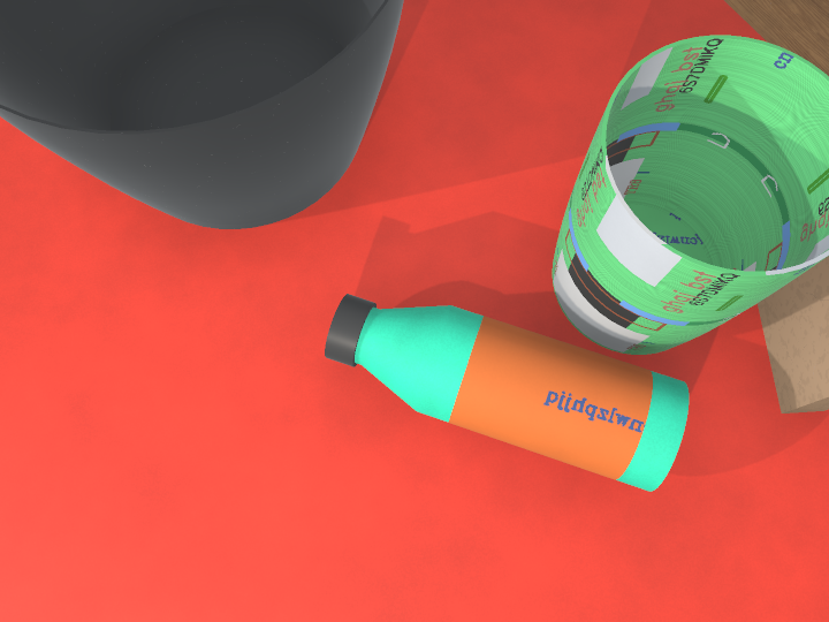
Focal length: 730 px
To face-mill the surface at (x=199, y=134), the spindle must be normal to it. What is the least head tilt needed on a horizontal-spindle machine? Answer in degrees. 5
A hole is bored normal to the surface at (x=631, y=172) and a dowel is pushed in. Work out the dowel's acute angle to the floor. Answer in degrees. 4
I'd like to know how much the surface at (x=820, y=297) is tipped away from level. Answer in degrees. 90
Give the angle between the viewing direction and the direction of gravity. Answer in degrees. 18
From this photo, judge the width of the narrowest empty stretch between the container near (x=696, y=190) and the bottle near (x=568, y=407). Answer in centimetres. 1.0
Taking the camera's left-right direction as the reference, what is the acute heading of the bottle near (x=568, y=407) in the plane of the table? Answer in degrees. 19
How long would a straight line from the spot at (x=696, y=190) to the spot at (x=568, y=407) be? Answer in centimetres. 12.7
